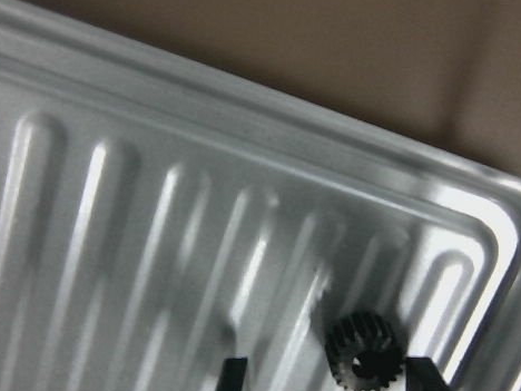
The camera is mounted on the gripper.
- To look directly at the ribbed silver tray at (148, 216), should a person sharing the camera's viewpoint turn left or right?
- left
- Is the horizontal gap from the ribbed silver tray at (148, 216) to the left edge bigger than half the image width?
- no
